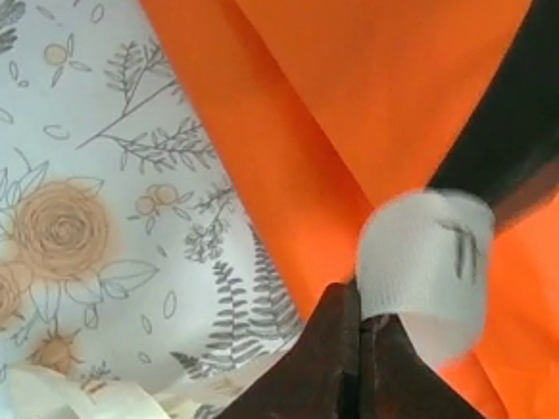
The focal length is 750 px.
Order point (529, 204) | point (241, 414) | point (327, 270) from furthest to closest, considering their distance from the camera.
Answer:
point (327, 270)
point (529, 204)
point (241, 414)

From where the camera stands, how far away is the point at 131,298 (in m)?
0.347

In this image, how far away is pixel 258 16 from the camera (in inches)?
11.35

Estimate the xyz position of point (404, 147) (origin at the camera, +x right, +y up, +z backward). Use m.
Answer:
(0.051, 0.026, -0.305)

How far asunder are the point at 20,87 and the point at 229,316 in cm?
13.7

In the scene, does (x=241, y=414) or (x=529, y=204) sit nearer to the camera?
(x=241, y=414)

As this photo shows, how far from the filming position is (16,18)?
1.111 ft

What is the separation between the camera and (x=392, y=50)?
0.304m

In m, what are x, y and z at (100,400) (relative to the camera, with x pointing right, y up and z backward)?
(-0.079, -0.086, -0.346)

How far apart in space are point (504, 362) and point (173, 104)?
18.4 cm

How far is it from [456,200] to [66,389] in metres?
0.254

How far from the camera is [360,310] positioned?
0.130 meters

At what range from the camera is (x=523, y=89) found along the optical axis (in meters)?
0.135

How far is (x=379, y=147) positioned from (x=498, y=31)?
0.074 m

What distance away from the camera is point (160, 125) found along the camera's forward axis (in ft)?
1.134

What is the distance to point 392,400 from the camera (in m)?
0.088

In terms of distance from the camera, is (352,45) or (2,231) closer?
(352,45)

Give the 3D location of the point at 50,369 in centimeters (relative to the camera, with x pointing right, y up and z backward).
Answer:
(-10.1, -7.1, -34.5)

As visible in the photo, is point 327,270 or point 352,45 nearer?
point 352,45

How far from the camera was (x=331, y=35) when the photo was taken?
0.297m

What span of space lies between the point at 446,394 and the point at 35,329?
286 mm

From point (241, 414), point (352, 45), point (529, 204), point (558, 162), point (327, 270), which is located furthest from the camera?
point (327, 270)

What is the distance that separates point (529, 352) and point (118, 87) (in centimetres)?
21.5
